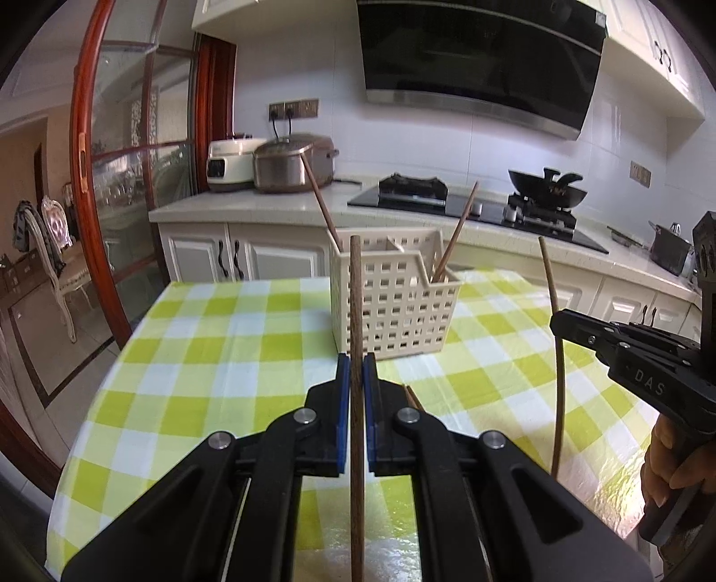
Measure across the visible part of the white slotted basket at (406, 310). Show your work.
Physical size: about 16.1 cm
Edges: (395, 228), (395, 357)
Apparent size = 357 - 228 = 129 px
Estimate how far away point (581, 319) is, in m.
0.14
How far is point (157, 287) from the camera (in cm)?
108.3
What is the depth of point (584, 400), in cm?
26.0
